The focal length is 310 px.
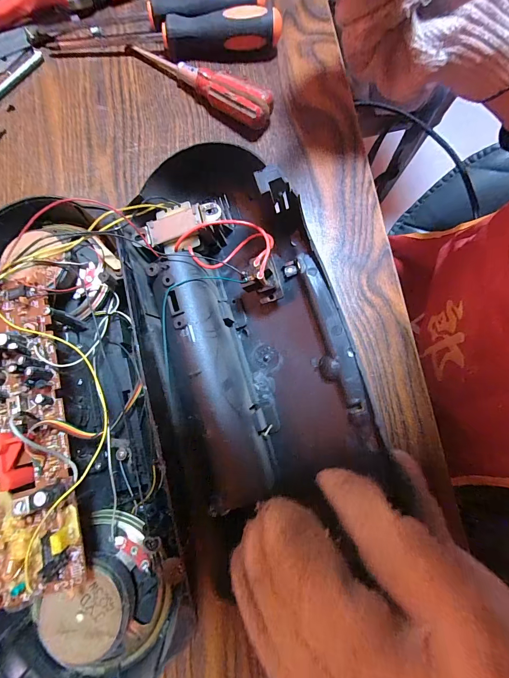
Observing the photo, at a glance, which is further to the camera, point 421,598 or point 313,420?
point 313,420

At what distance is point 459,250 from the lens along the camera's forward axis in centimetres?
27.8

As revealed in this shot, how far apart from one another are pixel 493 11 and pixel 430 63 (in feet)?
0.111

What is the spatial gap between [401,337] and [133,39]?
1.074 ft

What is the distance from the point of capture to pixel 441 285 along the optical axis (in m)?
0.307

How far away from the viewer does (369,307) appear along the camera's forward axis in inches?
9.34

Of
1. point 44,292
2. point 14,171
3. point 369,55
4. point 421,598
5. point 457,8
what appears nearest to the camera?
point 421,598

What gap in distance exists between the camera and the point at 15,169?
23.5cm

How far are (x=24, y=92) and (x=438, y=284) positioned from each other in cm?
40.7

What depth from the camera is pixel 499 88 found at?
0.686ft

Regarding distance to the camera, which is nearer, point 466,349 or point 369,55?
point 369,55

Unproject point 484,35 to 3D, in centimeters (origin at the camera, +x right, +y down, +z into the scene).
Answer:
(13.3, -17.7, 18.7)

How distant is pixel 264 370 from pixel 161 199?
136 millimetres

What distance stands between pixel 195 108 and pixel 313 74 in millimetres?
107

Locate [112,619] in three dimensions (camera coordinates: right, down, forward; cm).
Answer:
(-6.6, 13.0, 14.4)

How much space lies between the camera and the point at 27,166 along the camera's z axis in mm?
236

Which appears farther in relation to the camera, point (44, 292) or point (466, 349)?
point (466, 349)

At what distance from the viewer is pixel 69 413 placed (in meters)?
0.171

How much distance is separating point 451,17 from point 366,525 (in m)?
0.274

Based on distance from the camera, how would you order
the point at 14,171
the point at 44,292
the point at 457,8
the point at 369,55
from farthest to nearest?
the point at 14,171 > the point at 369,55 > the point at 457,8 > the point at 44,292

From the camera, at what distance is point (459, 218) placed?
521 mm

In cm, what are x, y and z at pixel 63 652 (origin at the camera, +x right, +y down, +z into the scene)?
(-8.8, 14.3, 14.0)

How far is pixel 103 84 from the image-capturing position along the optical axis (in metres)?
0.252
